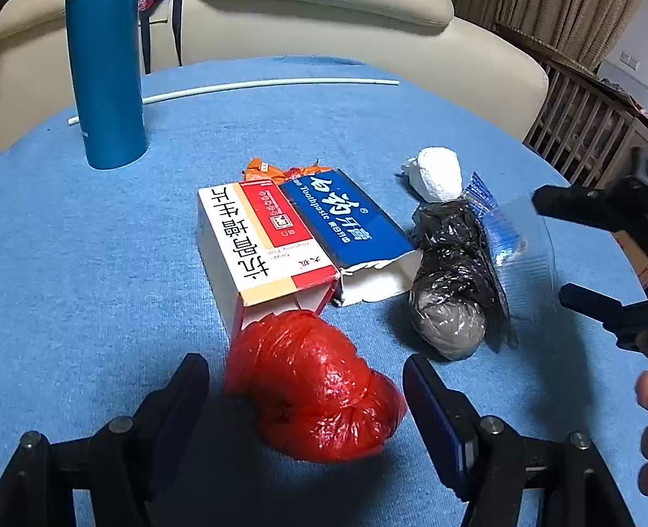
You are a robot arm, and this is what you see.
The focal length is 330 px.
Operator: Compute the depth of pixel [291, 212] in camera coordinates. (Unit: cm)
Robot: approx. 17.6cm
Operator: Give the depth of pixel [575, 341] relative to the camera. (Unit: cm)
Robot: approx. 21.7cm
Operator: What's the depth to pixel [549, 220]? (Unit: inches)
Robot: approx. 13.5in
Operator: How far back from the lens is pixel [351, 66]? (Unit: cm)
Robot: approx. 57.1cm
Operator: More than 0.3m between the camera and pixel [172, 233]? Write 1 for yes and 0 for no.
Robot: 0
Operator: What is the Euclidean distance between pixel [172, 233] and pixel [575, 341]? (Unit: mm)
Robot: approx. 330mm
